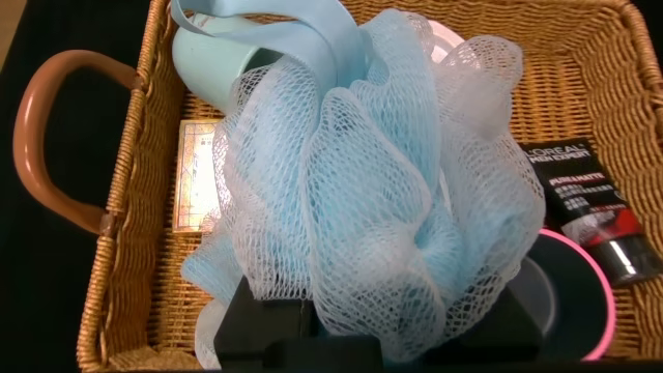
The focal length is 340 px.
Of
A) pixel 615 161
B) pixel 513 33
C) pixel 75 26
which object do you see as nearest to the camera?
pixel 615 161

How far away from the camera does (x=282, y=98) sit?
0.077m

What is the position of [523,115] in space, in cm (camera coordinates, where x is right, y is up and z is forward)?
(19.0, 6.7, 31.8)

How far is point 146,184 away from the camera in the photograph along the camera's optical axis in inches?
10.06

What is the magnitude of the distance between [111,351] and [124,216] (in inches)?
3.41

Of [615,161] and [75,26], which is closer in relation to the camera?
[615,161]

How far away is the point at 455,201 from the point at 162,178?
260 mm

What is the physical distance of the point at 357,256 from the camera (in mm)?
68

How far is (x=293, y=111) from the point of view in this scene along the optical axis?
7.6 cm

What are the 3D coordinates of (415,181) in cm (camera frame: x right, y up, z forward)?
(1.9, 0.1, 7.1)

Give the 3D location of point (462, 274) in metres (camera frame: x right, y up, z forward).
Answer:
(0.029, -0.019, 0.071)

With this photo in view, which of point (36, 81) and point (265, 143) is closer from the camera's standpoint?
point (265, 143)

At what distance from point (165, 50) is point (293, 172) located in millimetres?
262

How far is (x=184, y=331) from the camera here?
0.849ft

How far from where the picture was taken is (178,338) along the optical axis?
25.7 cm

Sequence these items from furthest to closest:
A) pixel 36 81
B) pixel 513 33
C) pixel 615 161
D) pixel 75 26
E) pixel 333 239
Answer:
pixel 75 26
pixel 513 33
pixel 615 161
pixel 36 81
pixel 333 239

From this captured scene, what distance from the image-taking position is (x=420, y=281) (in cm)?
6.7

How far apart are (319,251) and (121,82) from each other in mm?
243

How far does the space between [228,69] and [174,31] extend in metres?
0.097

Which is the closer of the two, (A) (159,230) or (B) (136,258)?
(B) (136,258)

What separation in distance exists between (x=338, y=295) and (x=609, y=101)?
0.349 meters

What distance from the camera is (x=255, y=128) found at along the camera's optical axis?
0.077m

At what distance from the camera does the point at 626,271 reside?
0.233 meters
